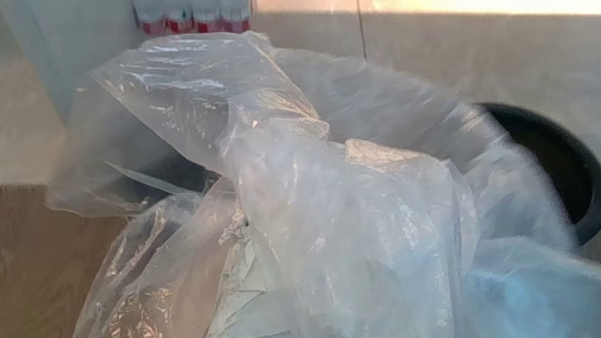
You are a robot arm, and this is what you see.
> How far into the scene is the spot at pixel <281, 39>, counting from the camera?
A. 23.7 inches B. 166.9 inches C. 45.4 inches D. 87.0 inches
C. 45.4 inches
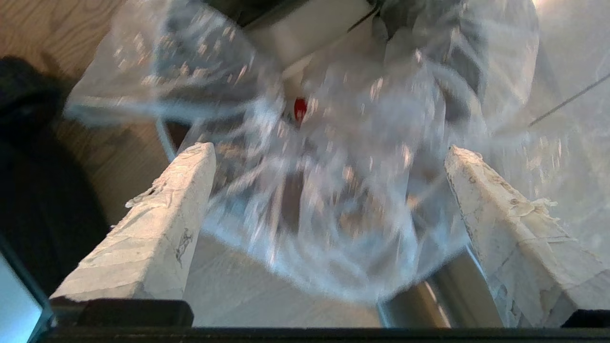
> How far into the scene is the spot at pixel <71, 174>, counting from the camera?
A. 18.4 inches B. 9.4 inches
A. 18.4 inches
